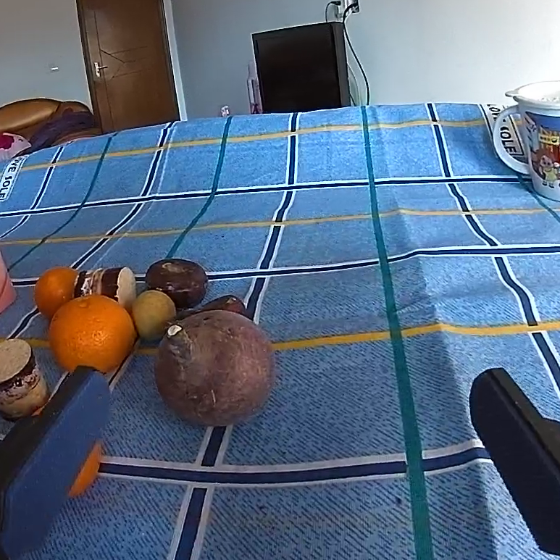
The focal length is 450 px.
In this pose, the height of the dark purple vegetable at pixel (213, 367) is 5 cm.
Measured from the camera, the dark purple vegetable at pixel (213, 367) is 16 cm away.
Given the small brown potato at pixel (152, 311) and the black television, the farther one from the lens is the black television.
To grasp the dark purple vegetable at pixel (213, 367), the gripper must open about 5 cm.
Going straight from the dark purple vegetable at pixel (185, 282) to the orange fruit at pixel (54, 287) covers 9 cm.
